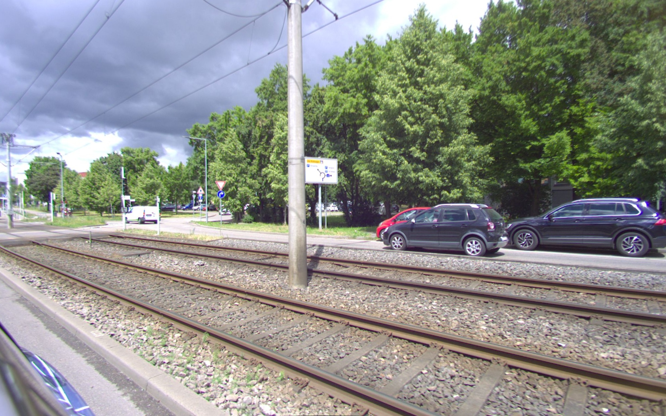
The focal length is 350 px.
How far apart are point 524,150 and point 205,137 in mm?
33413

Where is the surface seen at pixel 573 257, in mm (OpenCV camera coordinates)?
(6998, 1396, 9857)

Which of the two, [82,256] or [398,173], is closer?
[82,256]

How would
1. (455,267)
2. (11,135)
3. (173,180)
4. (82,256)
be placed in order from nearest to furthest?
(455,267)
(82,256)
(11,135)
(173,180)

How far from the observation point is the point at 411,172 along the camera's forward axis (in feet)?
52.3

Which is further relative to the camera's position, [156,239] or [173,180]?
[173,180]

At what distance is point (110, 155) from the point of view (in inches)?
2840

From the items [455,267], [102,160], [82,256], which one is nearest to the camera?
[455,267]

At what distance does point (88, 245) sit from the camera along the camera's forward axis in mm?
15987

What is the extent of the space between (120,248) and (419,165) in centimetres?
1367

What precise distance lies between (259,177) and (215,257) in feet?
91.1

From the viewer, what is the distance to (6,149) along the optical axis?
29.8 meters

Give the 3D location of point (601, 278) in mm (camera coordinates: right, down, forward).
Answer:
(5084, 1294, 6427)

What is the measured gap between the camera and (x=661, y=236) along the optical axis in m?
9.35

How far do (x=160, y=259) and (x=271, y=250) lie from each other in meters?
3.58

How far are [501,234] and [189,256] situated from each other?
953 centimetres

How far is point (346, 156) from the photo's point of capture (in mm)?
28186

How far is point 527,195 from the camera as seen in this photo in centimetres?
2532

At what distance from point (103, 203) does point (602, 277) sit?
54.4 meters

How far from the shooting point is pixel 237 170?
31.8 m

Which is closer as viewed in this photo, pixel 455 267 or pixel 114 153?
pixel 455 267

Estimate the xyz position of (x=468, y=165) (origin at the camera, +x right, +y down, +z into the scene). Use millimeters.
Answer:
(6232, -1772, 15358)

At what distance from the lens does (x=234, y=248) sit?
13328 millimetres
